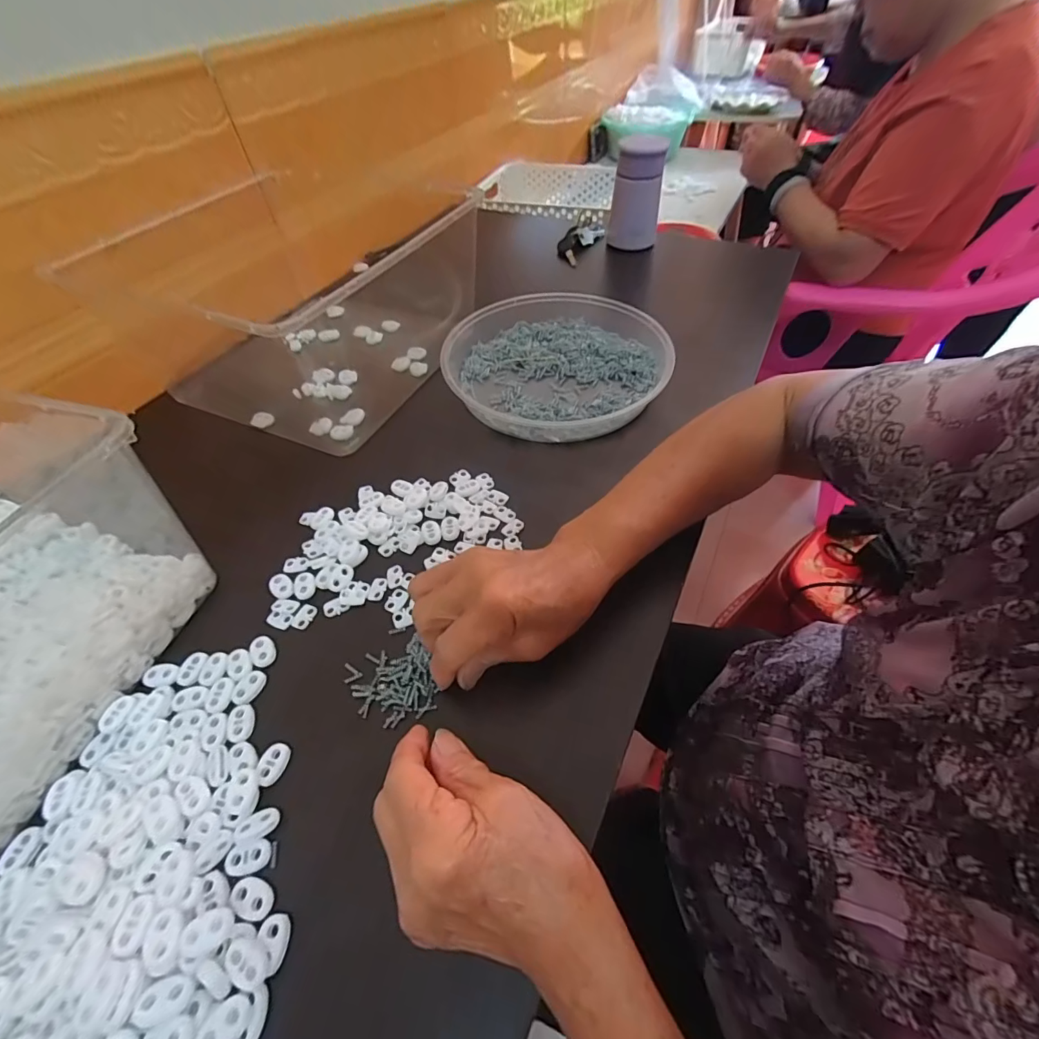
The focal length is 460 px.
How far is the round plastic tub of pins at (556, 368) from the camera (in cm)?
48.1
